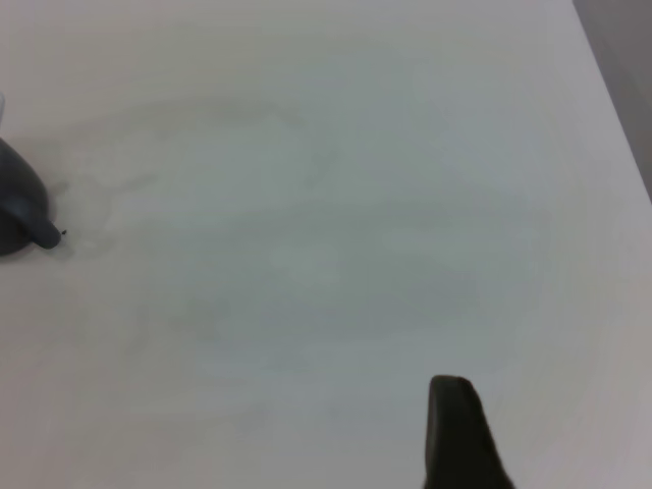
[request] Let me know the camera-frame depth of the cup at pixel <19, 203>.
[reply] 53.1 cm
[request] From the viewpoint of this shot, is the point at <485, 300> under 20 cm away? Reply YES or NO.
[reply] NO
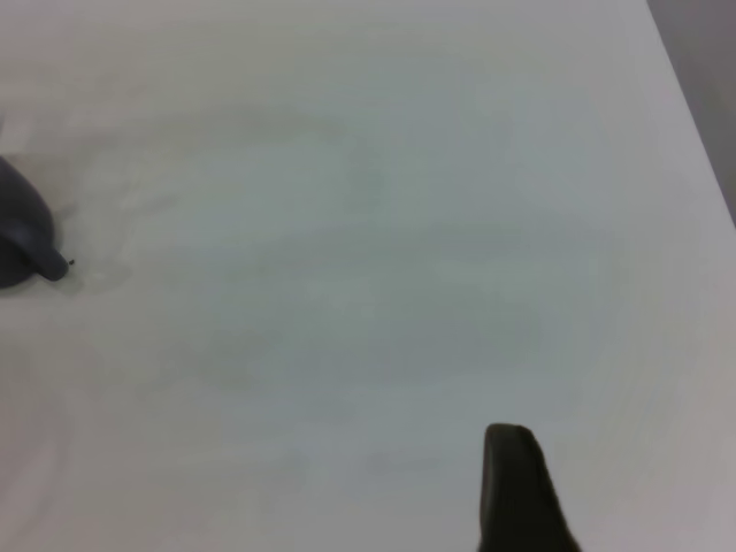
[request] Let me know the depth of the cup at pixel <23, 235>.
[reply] 52.7 cm
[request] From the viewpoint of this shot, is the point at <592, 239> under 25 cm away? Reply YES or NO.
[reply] NO
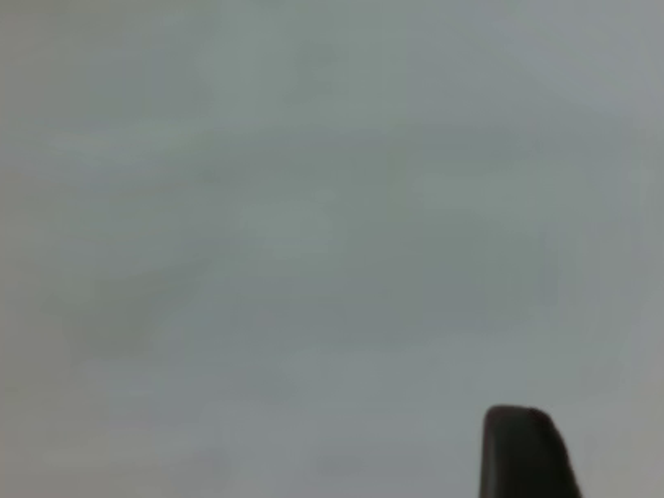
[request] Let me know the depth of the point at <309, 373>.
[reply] 49.4 cm
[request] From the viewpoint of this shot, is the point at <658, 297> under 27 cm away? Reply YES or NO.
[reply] NO
